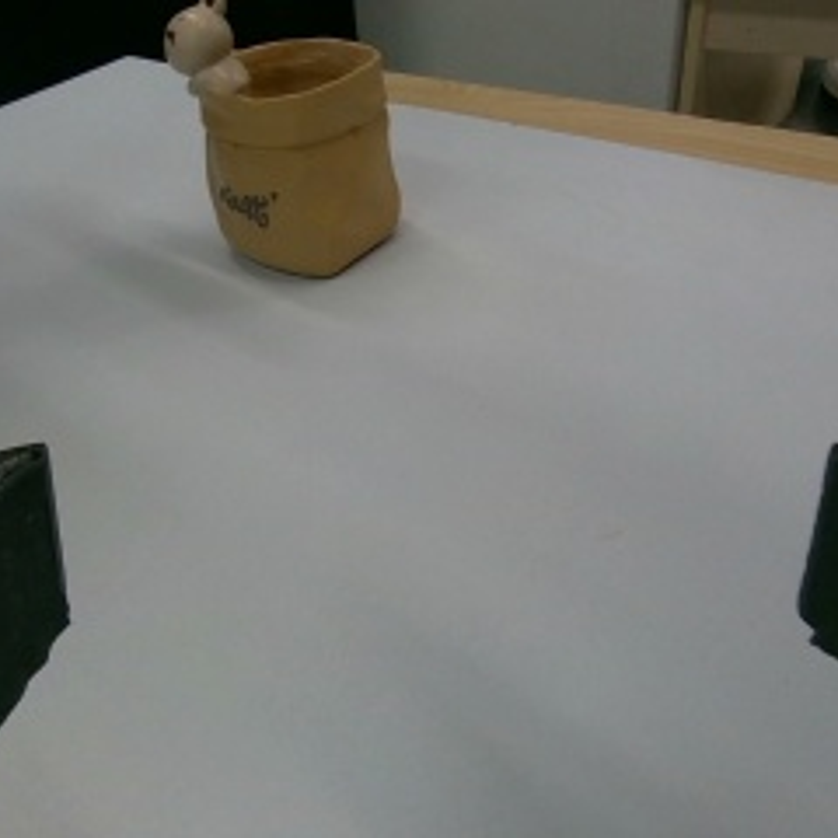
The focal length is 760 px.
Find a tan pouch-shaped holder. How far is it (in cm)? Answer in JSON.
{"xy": [305, 186], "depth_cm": 29.4}
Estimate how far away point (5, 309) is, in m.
0.344
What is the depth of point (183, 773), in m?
0.167
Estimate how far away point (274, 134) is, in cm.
28.1
